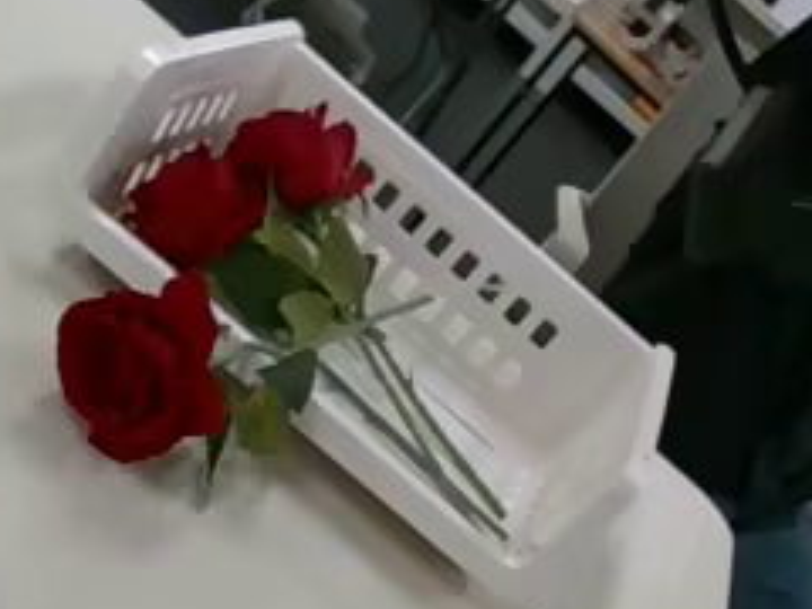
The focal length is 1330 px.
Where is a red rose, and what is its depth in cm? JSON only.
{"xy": [126, 373], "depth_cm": 62.4}
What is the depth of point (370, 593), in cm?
71.3
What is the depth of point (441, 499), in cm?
75.3
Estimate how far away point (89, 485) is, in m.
0.62
